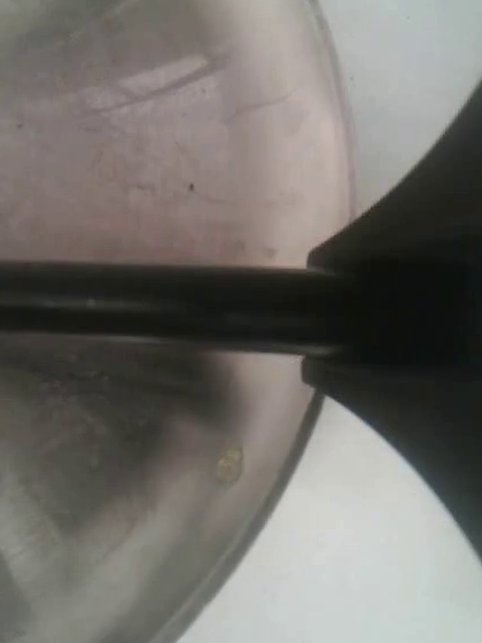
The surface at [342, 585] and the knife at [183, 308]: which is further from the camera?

the surface at [342, 585]

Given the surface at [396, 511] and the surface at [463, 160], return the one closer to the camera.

the surface at [463, 160]

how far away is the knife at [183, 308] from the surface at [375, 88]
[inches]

approx. 4.2 in

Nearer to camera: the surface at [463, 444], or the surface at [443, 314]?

the surface at [463, 444]

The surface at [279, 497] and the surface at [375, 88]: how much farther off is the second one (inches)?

approx. 1.1 in

